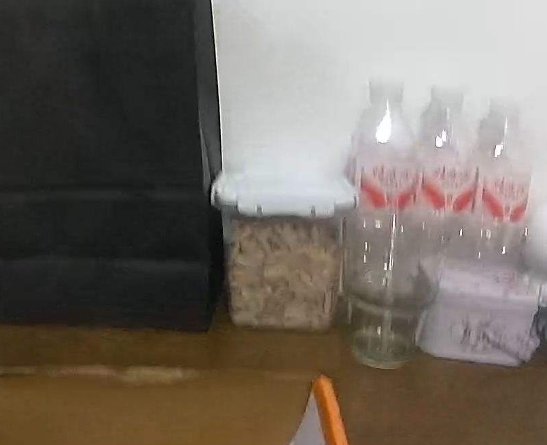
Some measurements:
[request] Point <451, 73> — depth? (in cm) Roughly is fine. Number only.
[reply] 50
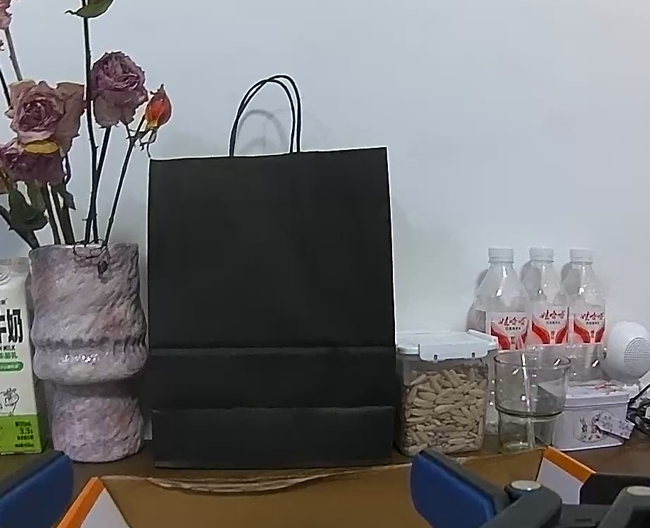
[request] Point <604, 17> — depth? (in cm) Roughly is fine. Number only.
[reply] 70
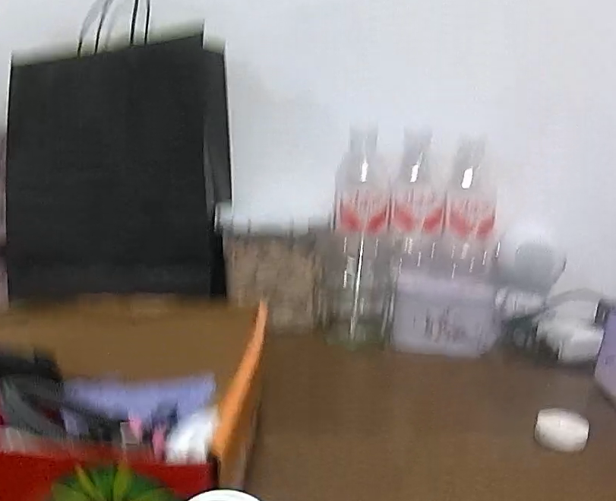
[request] Point <585, 337> — depth? (in cm) Roughly is fine. Number only.
[reply] 56
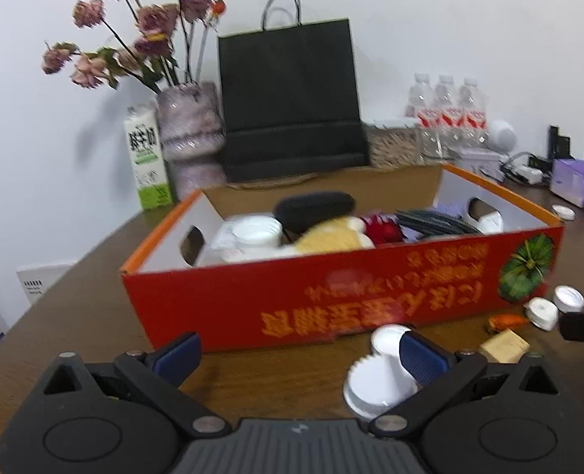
[request] Point <95, 99> — depth? (in cm) Roughly is fine. Number only.
[reply] 65
